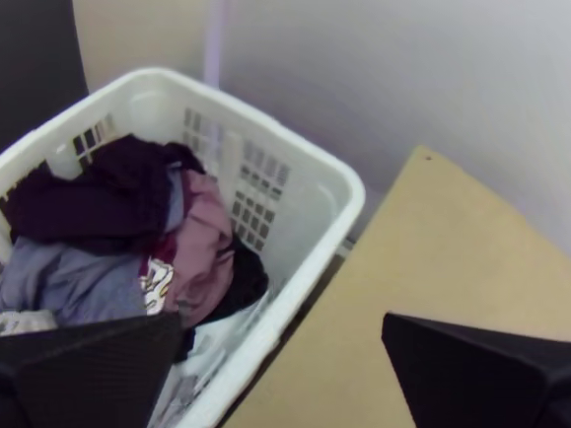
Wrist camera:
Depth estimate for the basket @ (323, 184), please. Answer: Close to 43.7 centimeters.
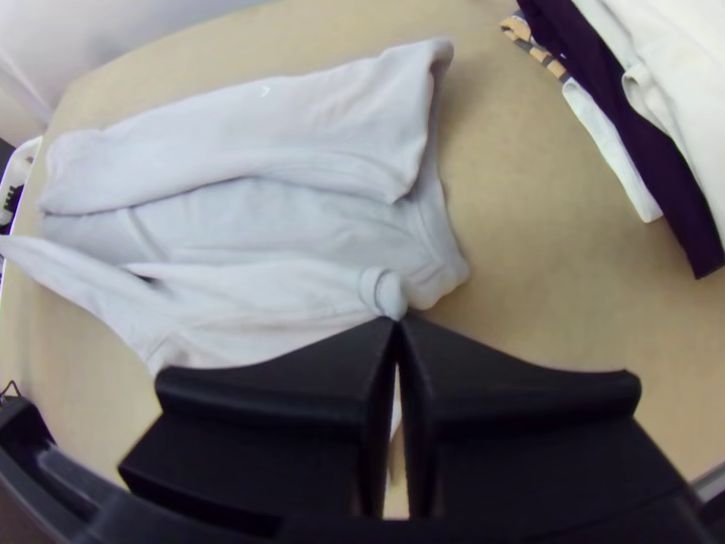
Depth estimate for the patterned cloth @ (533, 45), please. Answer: Close to 23.6 centimeters.
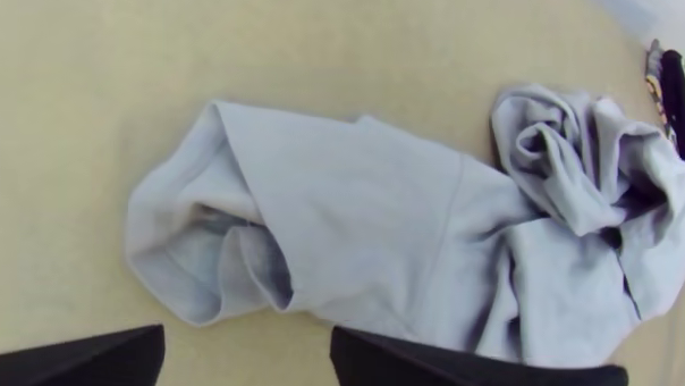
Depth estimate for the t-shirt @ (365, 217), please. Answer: Close to 18.0 centimeters.
